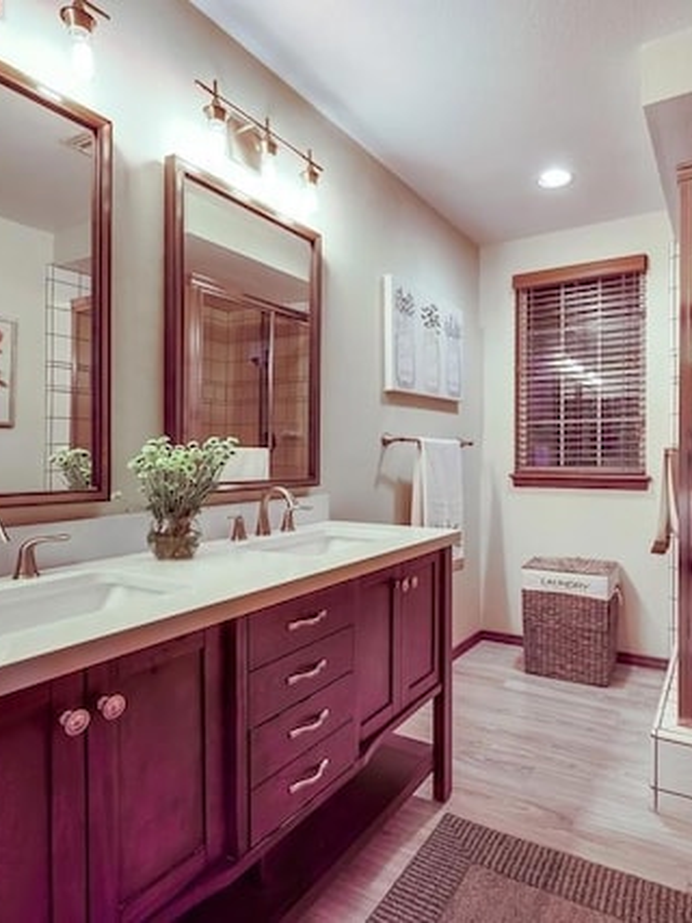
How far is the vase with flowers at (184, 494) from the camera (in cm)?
138.1
